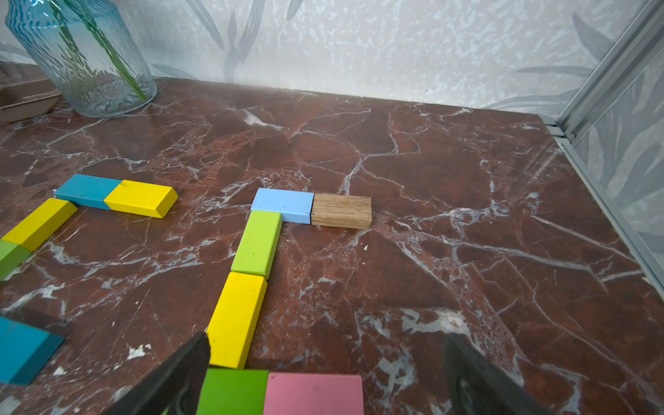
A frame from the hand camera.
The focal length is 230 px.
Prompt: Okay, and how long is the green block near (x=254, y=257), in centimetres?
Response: 5.9 centimetres

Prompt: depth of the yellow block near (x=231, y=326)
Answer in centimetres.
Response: 16.8 centimetres

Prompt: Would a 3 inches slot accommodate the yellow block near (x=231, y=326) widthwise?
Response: yes

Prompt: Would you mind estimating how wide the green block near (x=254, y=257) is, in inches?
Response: 1.3 inches

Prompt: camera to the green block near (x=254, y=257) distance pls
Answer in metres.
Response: 0.201 metres

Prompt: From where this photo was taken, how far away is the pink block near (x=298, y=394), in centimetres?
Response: 14.7 centimetres

